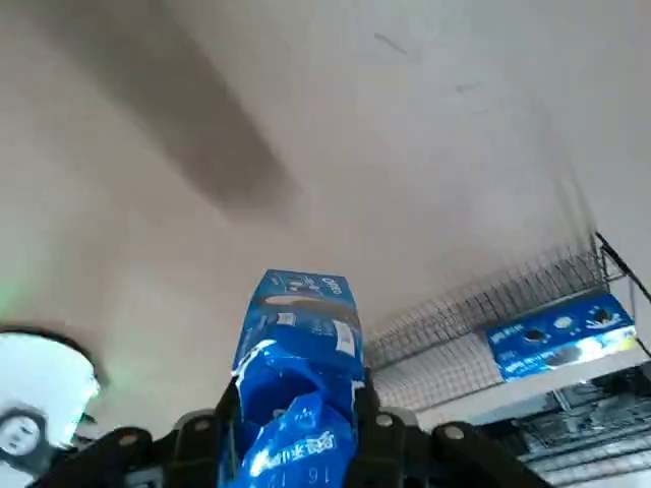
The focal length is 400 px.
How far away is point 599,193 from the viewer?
0.42m

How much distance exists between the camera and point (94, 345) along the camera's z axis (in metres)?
0.53

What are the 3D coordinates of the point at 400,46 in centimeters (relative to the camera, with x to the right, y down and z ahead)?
(5.6, -15.1, 29.6)

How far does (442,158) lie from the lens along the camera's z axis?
0.37 metres

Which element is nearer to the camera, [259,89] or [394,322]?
[259,89]

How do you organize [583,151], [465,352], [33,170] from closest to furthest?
[33,170], [583,151], [465,352]

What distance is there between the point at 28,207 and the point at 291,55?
0.939 ft

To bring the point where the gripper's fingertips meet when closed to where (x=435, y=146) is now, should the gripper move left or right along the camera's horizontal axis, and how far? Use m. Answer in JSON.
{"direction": "right", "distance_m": 0.109}

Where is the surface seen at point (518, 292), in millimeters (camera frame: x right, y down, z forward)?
(257, 62, 526)

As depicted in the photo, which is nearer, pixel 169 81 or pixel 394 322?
pixel 169 81

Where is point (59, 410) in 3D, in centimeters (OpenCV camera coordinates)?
(-34.7, 21.3, 50.6)

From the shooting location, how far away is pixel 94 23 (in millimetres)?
269

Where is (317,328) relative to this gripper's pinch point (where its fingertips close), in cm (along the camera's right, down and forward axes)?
(0.5, -2.2, 0.0)

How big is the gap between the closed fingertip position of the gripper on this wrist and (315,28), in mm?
247

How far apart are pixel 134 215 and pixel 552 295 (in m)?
0.53

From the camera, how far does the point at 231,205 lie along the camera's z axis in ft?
1.27

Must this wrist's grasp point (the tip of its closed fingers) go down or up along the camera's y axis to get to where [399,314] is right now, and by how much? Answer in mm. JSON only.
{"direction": "down", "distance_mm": 40}

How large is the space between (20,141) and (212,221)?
16.8 cm

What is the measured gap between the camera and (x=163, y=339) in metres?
0.53

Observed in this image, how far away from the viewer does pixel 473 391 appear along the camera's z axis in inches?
28.71

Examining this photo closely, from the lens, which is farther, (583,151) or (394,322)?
(394,322)

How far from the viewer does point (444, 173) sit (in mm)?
383

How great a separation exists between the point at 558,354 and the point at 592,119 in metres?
0.32

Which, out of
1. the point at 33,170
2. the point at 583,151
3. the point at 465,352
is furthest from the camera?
the point at 465,352

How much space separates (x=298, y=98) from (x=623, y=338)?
0.51m

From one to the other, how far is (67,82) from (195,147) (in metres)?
0.10

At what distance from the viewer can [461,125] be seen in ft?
1.14
